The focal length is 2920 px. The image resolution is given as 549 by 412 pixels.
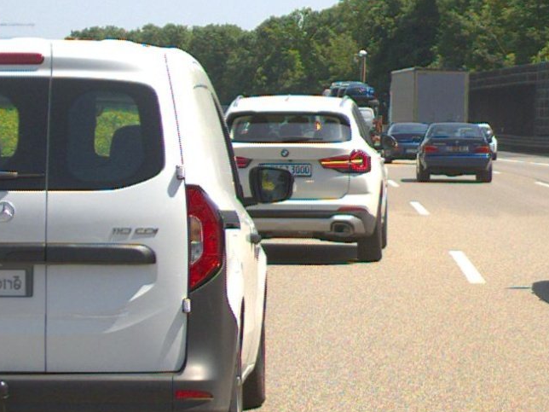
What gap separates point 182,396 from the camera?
35.4 feet

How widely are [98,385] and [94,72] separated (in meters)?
1.16

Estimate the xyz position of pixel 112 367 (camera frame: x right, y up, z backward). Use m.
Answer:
(-0.59, -0.59, -10.73)

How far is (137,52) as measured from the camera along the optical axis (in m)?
11.3

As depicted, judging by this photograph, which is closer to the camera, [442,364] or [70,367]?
[70,367]

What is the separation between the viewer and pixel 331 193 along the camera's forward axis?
28.0 meters

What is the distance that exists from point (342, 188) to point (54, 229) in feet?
57.0

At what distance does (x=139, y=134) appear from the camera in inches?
421

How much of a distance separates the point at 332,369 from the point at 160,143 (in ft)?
23.2

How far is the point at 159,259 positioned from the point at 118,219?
215 millimetres

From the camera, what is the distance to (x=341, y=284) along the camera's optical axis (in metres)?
26.3

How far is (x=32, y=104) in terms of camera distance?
1084cm

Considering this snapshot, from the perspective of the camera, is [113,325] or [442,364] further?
[442,364]

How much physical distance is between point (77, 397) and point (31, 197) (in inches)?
29.5

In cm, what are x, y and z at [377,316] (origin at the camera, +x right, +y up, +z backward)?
(78, -83, -2217)

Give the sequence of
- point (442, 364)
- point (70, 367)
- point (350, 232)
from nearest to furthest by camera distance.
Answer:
point (70, 367) < point (442, 364) < point (350, 232)

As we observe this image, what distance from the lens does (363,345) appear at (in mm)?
19457

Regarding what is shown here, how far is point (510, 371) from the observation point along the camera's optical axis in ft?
57.3

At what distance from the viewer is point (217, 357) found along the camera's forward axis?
1089 centimetres

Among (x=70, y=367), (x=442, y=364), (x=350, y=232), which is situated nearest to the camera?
(x=70, y=367)

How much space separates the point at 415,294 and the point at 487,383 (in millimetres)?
8232

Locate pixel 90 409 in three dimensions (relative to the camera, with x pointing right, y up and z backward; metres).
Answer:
(-0.67, -0.73, -10.62)
